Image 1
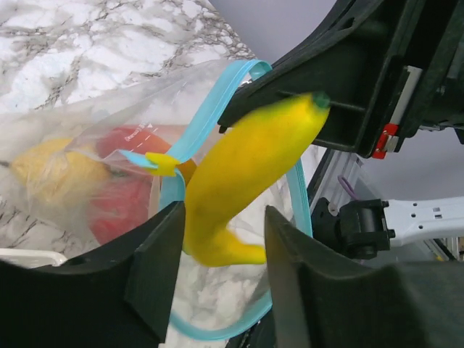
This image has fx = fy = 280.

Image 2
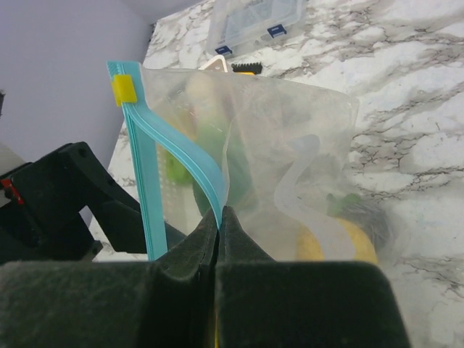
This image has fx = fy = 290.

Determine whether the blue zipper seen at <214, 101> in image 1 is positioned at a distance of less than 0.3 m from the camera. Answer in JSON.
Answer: {"value": true}
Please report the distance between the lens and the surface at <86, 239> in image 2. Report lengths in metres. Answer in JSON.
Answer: {"value_m": 0.239}
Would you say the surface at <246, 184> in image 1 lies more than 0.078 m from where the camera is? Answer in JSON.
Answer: {"value": true}
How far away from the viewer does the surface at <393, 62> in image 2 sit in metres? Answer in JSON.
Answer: {"value_m": 0.389}
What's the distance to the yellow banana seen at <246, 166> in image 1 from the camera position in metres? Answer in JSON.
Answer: {"value_m": 0.147}
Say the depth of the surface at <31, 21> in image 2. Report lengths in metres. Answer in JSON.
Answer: {"value_m": 0.641}
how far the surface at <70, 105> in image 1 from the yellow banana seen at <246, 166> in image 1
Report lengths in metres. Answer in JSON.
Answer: {"value_m": 0.328}
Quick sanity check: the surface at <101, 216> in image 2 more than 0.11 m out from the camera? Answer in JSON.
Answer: {"value": true}
